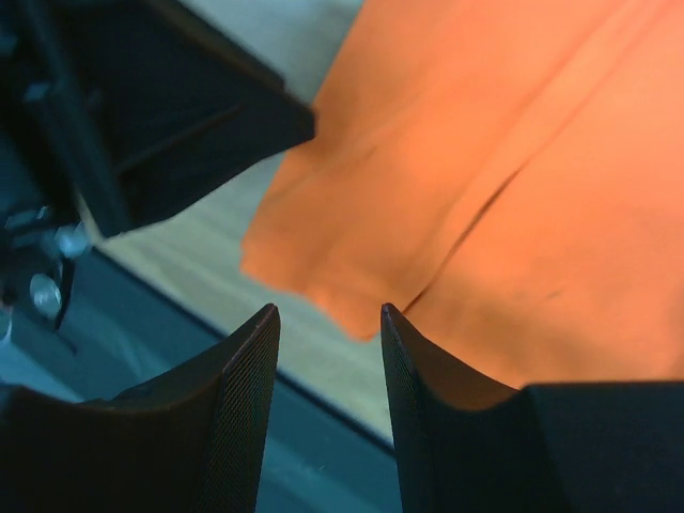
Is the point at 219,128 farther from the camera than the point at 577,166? no
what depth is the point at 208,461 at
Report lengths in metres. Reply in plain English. The camera is separated from the point at 208,461 by 0.075 m.
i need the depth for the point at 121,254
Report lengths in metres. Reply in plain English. In this image, the depth of the point at 121,254 is roughly 0.271 m.
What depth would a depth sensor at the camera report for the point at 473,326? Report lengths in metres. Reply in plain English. The photo places the point at 473,326 at a depth of 0.191 m.
